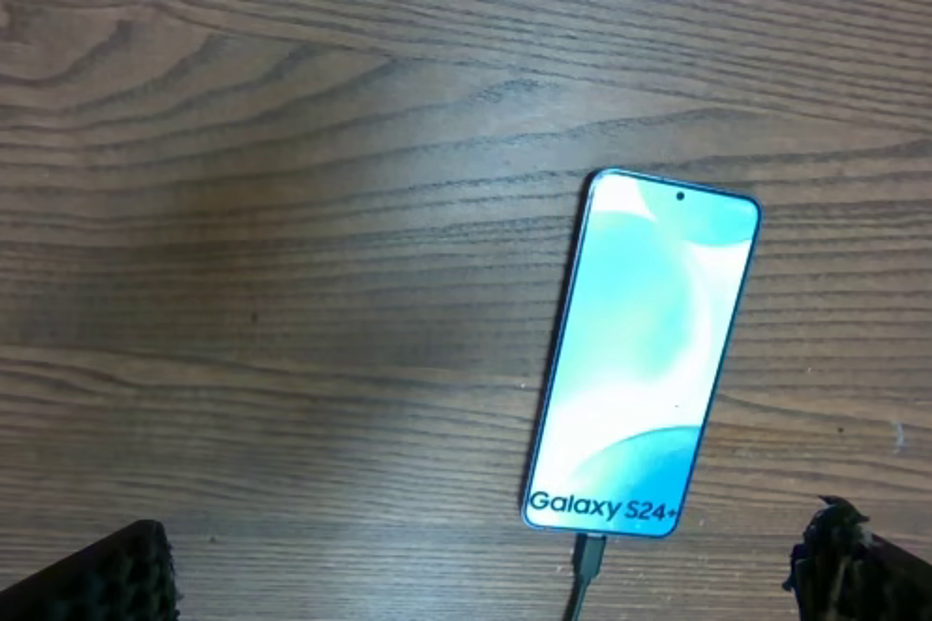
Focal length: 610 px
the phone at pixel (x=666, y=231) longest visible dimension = 15.6 cm.
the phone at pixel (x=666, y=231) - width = 7.4 cm.
